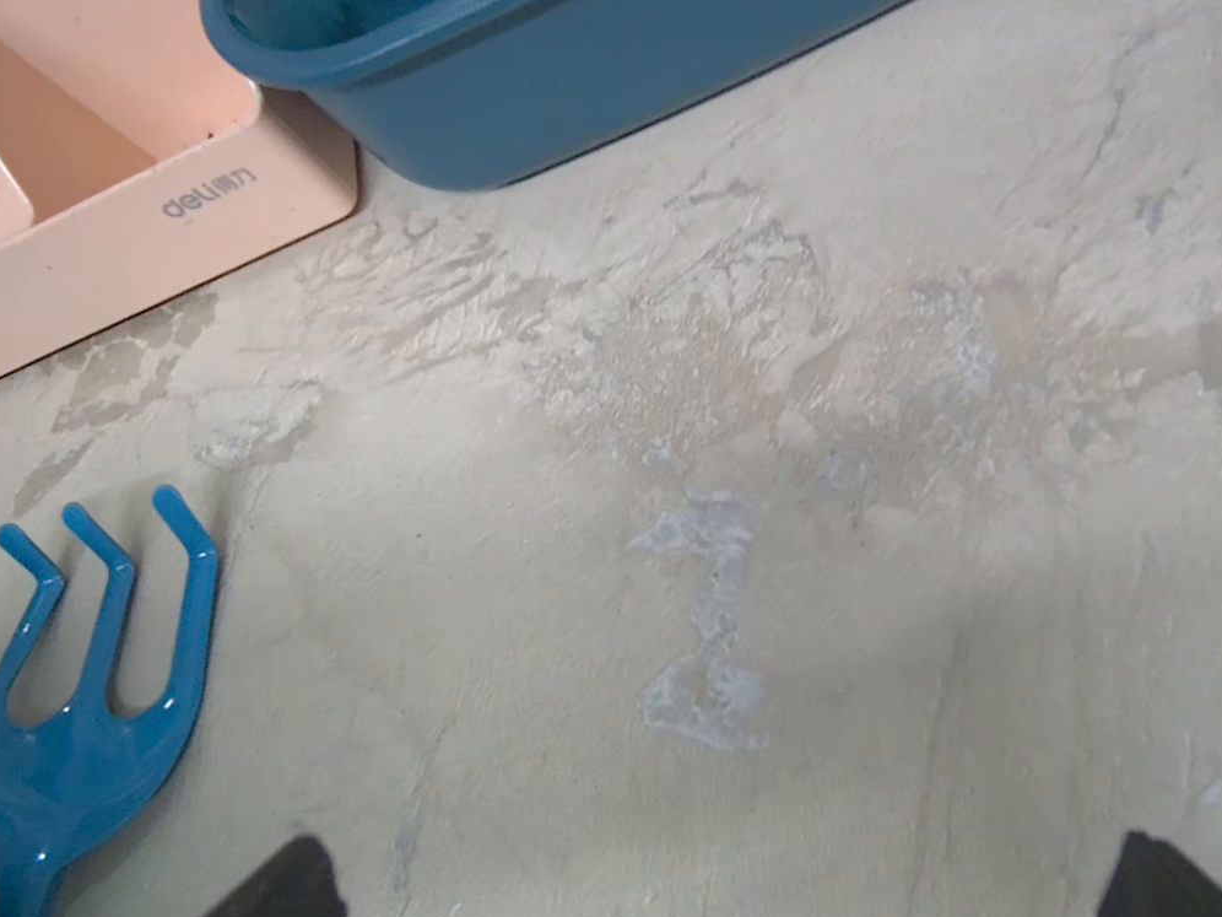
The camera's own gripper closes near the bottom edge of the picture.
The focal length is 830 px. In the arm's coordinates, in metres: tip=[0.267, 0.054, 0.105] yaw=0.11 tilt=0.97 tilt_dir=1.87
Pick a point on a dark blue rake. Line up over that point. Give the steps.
Dark blue rake: at (70, 766)
Going straight down, the gripper lands at: (842, 904)
Gap right in the picture ≈ -0.214 m
Gap up in the picture ≈ 0.030 m
Picture right, in the arm's axes = (cos(yaw), sin(yaw)) = (cos(0.11), sin(0.11)) = (0.994, 0.110)
Picture up, in the arm's axes = (-sin(yaw), cos(yaw)) = (-0.110, 0.994)
Move = gap right × picture right + gap up × picture up = -0.214 × (0.994, 0.110) + 0.030 × (-0.110, 0.994) = (-0.216, 0.006) m
Target = tip + move = (0.267, 0.054) + (-0.216, 0.006) = (0.051, 0.060) m
Length of the move = √((-0.216)² + 0.006²) = 0.216 m
Lined up to begin with (within 0.02 m)? 0.216 ≥ 0.02, so no
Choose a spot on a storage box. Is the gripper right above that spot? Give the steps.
Storage box: at (709, 60)
Going straight down, the gripper lands at: (842, 904)
Gap right in the picture ≈ -0.021 m
Gap up in the picture ≈ 0.193 m
Picture right, in the arm's axes = (cos(yaw), sin(yaw)) = (cos(0.11), sin(0.11)) = (0.994, 0.110)
Picture up, in the arm's axes = (-sin(yaw), cos(yaw)) = (-0.110, 0.994)
Move = gap right × picture right + gap up × picture up = -0.021 × (0.994, 0.110) + 0.193 × (-0.110, 0.994) = (-0.042, 0.190) m
Target = tip + move = (0.267, 0.054) + (-0.042, 0.190) = (0.225, 0.244) m
Length of the move = √((-0.042)² + 0.190²) = 0.195 m
Lined up (within 0.02 m)? 0.195 ≥ 0.02, so no
